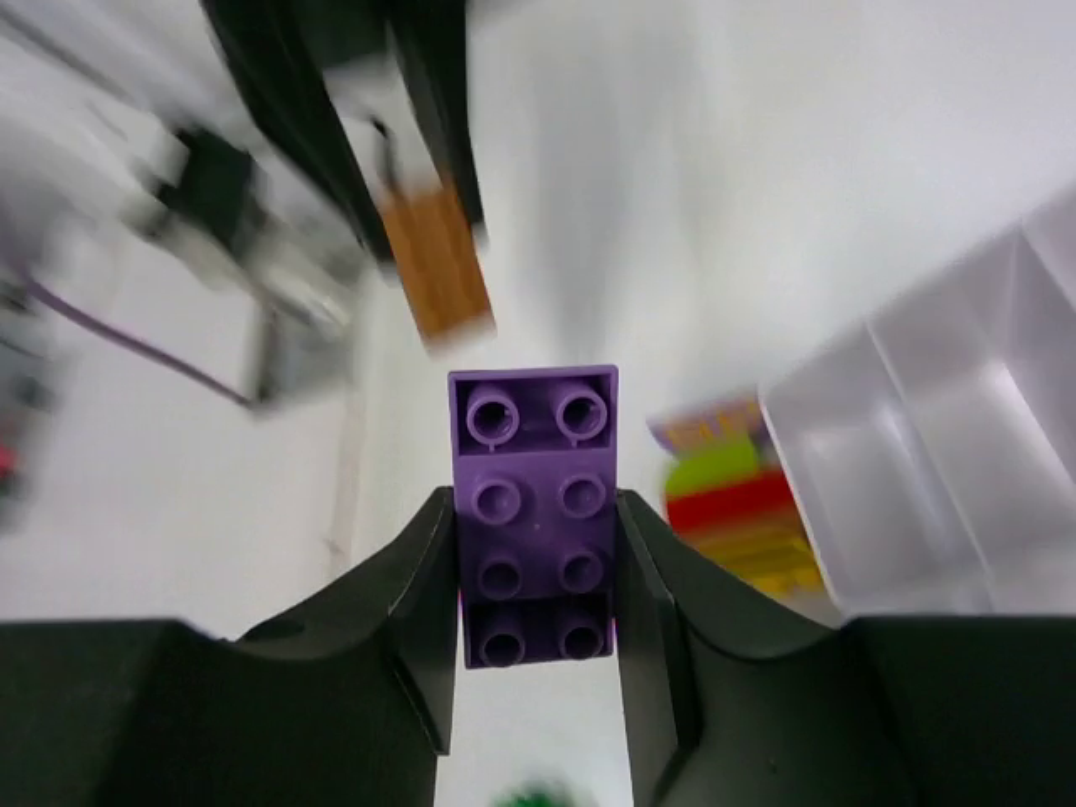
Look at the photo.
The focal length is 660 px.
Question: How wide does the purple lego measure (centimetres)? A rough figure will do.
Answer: Looks like 3 cm.

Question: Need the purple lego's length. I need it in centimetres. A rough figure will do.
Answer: 6 cm.

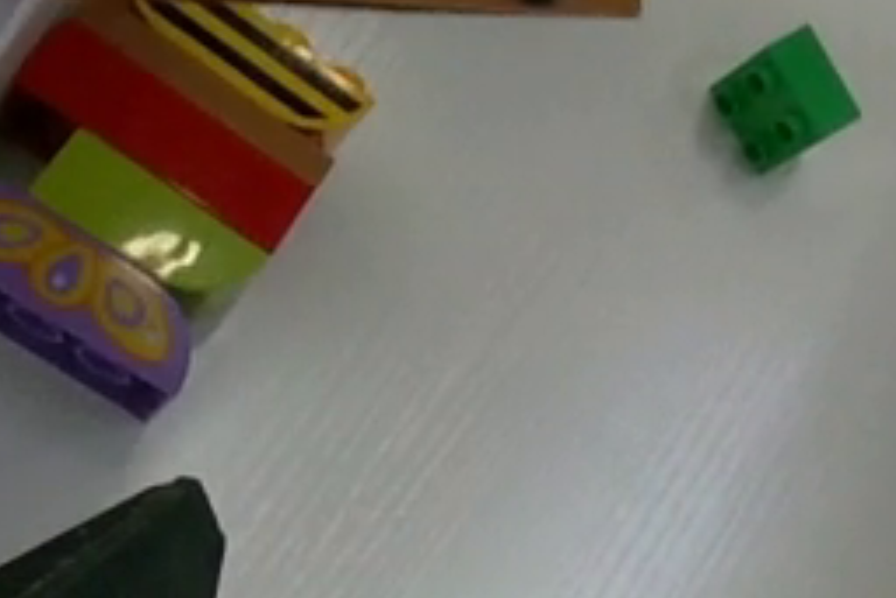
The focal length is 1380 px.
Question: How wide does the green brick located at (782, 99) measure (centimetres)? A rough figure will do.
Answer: Looks like 3 cm.

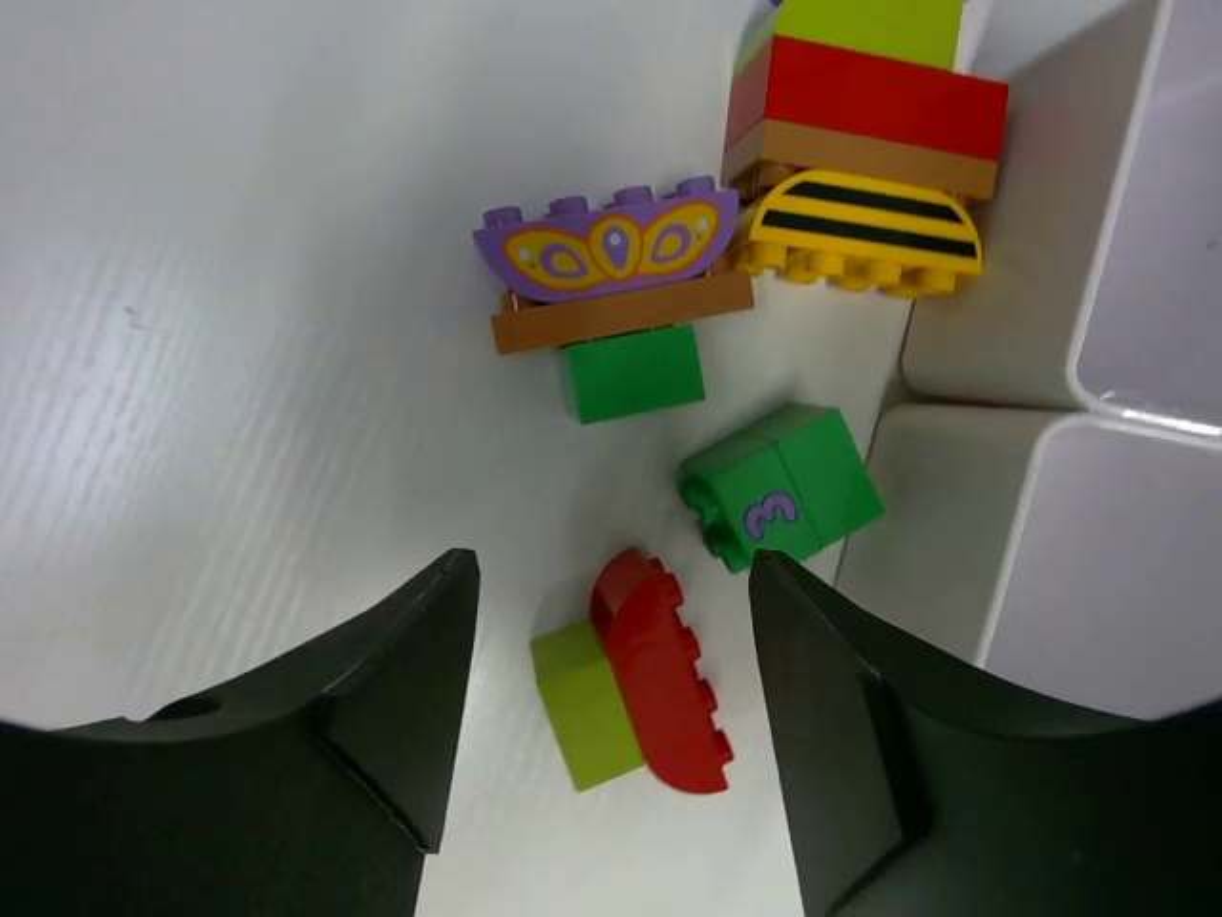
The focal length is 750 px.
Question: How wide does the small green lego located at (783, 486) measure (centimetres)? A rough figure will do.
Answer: Looks like 4 cm.

